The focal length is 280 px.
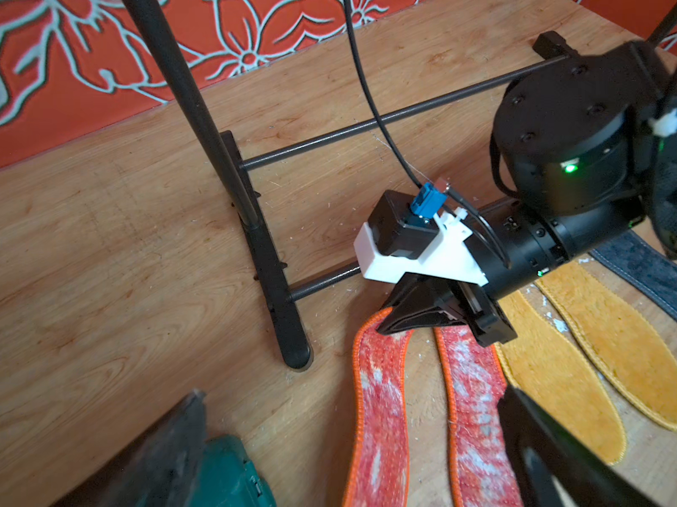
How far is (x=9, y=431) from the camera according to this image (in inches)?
10.66

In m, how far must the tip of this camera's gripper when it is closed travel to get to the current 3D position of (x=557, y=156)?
0.144

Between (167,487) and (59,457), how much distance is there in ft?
0.941

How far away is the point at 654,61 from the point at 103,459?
18.02 inches

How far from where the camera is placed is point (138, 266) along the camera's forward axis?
1.109 feet

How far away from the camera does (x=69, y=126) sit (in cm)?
40.3

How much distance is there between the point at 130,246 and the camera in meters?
0.349

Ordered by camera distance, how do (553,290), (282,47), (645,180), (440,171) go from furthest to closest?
(282,47)
(440,171)
(553,290)
(645,180)

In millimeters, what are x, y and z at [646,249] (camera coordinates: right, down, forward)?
(363, -5, 330)

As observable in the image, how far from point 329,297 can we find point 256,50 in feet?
1.353

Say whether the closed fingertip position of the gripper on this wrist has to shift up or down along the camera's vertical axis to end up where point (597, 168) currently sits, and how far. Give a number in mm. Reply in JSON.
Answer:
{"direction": "up", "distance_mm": 86}

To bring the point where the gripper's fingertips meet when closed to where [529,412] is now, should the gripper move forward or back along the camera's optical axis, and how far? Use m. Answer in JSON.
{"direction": "back", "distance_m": 0.019}

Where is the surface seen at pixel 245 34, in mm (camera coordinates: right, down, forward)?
(-147, -324, 443)

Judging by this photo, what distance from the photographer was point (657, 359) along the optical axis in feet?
0.918

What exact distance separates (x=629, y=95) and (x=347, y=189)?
282mm

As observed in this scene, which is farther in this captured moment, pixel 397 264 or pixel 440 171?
pixel 440 171

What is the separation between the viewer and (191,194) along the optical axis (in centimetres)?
38.1

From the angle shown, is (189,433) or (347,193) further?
(347,193)

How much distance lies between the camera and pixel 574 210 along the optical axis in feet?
0.510

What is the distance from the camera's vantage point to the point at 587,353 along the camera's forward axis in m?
0.285

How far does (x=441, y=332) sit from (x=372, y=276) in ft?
0.519

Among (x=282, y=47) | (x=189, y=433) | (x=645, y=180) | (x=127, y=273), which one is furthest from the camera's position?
(x=282, y=47)

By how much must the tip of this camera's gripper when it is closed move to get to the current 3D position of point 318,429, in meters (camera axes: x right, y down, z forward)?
(-0.019, 0.104, 0.170)

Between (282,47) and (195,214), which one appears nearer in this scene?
(195,214)

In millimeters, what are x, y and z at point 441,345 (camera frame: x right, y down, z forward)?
(104, 86, 289)

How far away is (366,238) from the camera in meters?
0.175

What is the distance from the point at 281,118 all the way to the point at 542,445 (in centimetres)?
46.0
